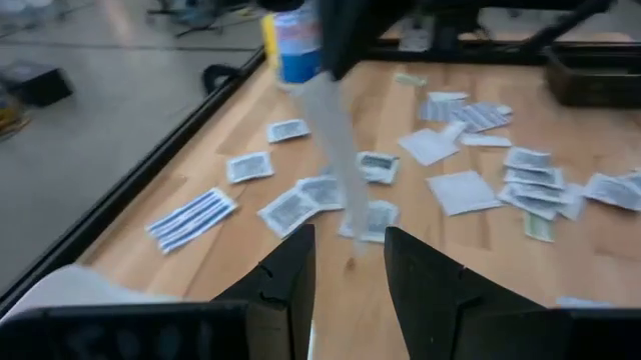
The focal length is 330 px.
Depth comparison between pixel column 249, row 242 and pixel column 474, row 60: which is farther?
a) pixel column 249, row 242
b) pixel column 474, row 60
b) pixel column 474, row 60
Does the camera see pixel column 28, row 119 at a greater distance than pixel column 291, row 193?
a) Yes
b) No
a) Yes
Quick one: pixel column 354, row 125 or pixel column 562, row 227, which is farther out from the camera?
a) pixel column 354, row 125
b) pixel column 562, row 227
a) pixel column 354, row 125
What's the depth of pixel column 262, row 87 in this frame?
a) 36 cm
b) 59 cm
b) 59 cm
